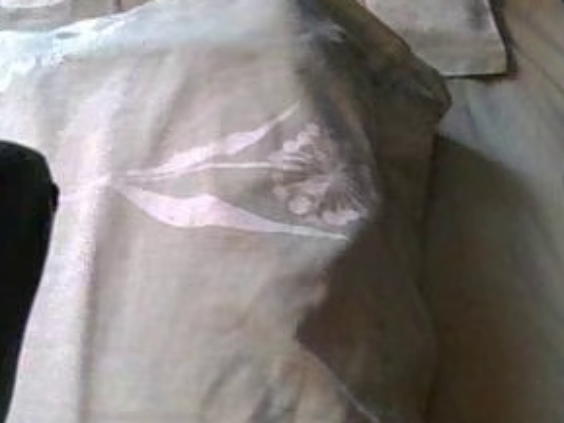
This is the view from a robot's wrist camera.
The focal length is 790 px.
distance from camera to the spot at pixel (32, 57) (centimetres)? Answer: approx. 47.6 centimetres
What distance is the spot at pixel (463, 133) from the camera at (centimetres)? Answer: approx. 53.1 centimetres
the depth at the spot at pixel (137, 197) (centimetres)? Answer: approx. 36.3 centimetres
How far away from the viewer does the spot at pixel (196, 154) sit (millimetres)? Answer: approx. 372 millimetres
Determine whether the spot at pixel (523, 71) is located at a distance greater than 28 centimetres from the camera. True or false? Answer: true
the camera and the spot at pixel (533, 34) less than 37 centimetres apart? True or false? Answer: false
